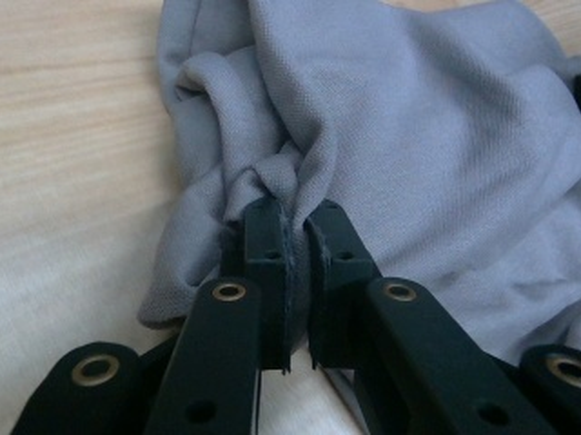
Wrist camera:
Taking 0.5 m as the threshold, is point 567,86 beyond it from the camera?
nope
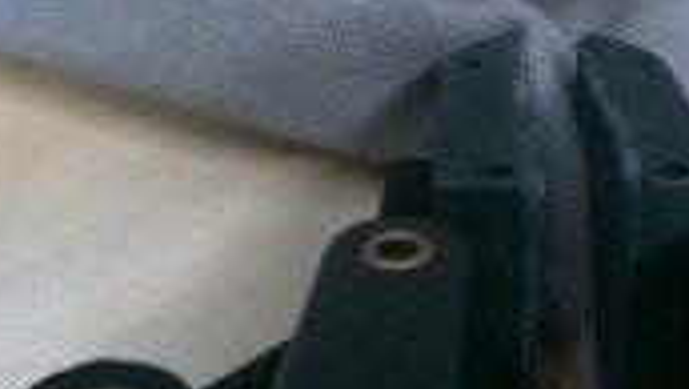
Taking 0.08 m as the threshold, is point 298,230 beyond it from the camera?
yep
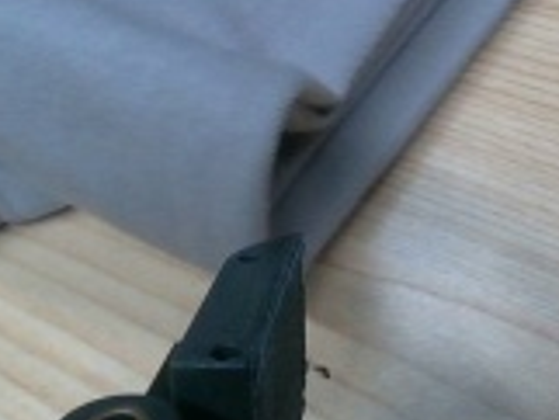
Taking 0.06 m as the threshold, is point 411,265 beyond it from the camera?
yep
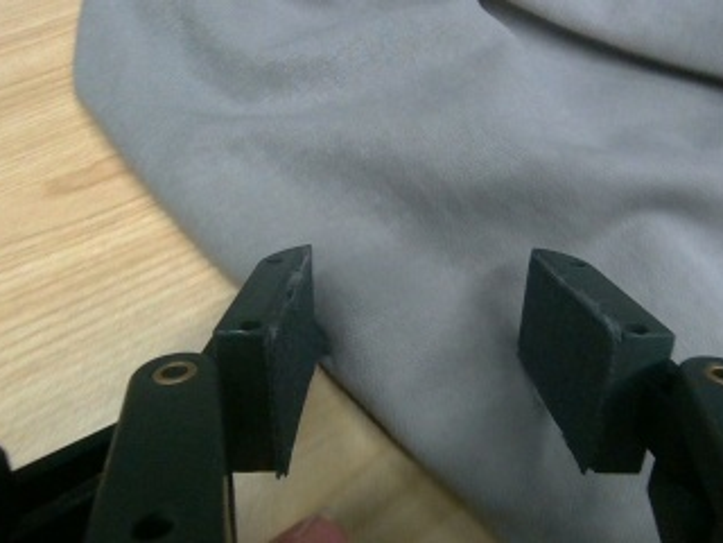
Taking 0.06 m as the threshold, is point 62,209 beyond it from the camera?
yep
